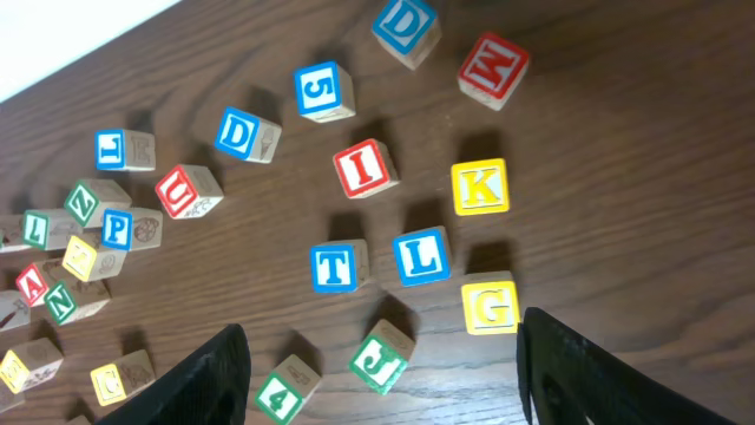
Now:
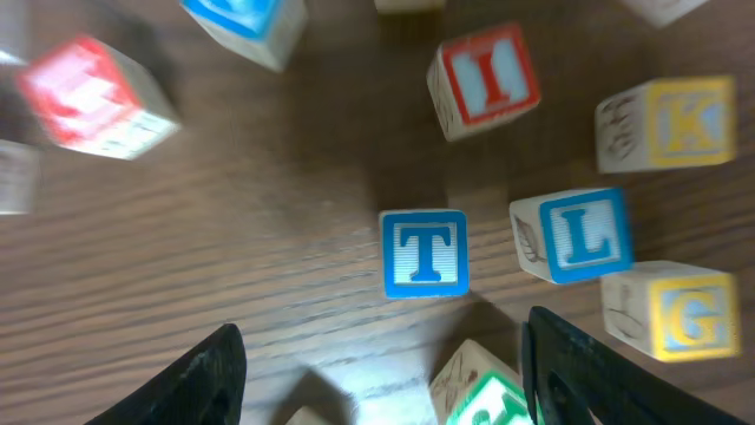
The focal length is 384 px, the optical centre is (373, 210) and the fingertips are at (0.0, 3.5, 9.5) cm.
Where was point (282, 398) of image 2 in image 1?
[282, 348]
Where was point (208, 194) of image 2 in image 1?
[240, 233]
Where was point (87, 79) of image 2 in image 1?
[178, 184]
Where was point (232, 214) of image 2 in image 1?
[253, 244]
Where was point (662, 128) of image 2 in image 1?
[463, 190]
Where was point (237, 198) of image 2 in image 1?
[254, 236]
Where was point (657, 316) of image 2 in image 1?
[469, 307]
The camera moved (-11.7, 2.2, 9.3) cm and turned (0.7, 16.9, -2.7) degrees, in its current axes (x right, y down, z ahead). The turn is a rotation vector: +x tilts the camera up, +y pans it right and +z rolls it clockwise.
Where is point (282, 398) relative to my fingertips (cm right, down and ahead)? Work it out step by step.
Match in image 1: (282, 348)
Lens distortion: small
Corrected for the turn = (282, 348) rotated by (-0.7, -16.9, 2.7) degrees = (141, 364)
Parallax in x = 141 − 282 = -141 px
Pixels from centre = 141 − 373 = -232 px
Depth = (focal length × move right − pixels from centre × move ahead) ÷ parallax = (384 × (-11.7) − (-232) × 9.3) ÷ (-141) = (-4492.8 − (-2157.6)) ÷ (-141) = -2335.2 ÷ (-141) = 16.6 cm
Right of the camera = (x − centre x) × depth ÷ focal length = (282 − 373) × 16.6 ÷ 384 = -3.9 cm
Down from the camera = (y − centre y) × depth ÷ focal length = (398 − 210) × 16.6 ÷ 384 = 8.1 cm
From the fingertips = (right, down, depth) − fingertips = (-3.9, 8.1, 16.6) − (0.0, 3.5, 9.5) = (-3.9, 4.6, 7.1) cm
Is that point where the fingertips would close? no
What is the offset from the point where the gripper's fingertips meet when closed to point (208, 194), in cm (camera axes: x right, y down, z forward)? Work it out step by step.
Match in image 1: (240, 233)
Lens distortion: small
Corrected for the turn = (240, 233) rotated by (-0.7, -16.9, 2.7) degrees = (93, 232)
Parallax in x = 93 − 208 = -115 px
Pixels from centre = 93 − 373 = -280 px
Depth = (focal length × move right − pixels from centre × move ahead) ÷ parallax = (384 × (-11.7) − (-280) × 9.3) ÷ (-115) = (-4492.8 − (-2604)) ÷ (-115) = -1888.8 ÷ (-115) = 16.4 cm
Right of the camera = (x − centre x) × depth ÷ focal length = (208 − 373) × 16.4 ÷ 384 = -7.0 cm
Down from the camera = (y − centre y) × depth ÷ focal length = (194 − 210) × 16.4 ÷ 384 = -0.7 cm
From the fingertips = (right, down, depth) − fingertips = (-7.0, -0.7, 16.4) − (0.0, 3.5, 9.5) = (-7.0, -4.2, 6.9) cm
Is that point where the fingertips would close? no
